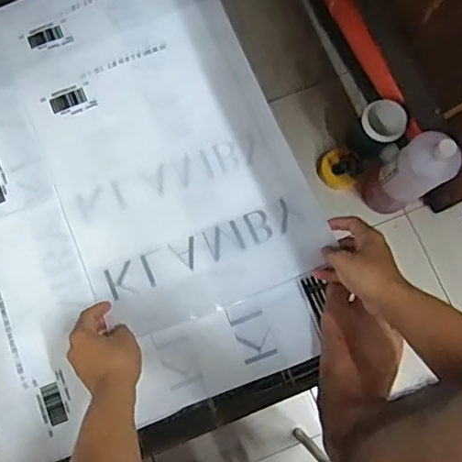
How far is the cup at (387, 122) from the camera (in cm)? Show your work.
Edge pixels: (359, 120), (408, 120)
Actual size ≈ 8.7 cm
Size in pixels = 408 - 359 = 49 px
Focal length ≈ 540 px
Depth = focal length × actual size / size in pixels = 540 × 8.7 / 49 = 95.9 cm
